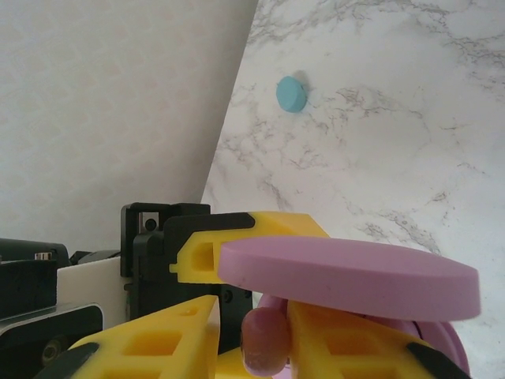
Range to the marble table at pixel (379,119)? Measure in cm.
38.0 cm
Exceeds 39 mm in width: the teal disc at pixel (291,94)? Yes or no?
yes
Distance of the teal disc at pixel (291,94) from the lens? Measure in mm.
475 mm
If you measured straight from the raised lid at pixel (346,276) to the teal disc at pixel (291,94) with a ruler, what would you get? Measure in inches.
17.8 in
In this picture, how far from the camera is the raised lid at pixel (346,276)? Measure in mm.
55 mm
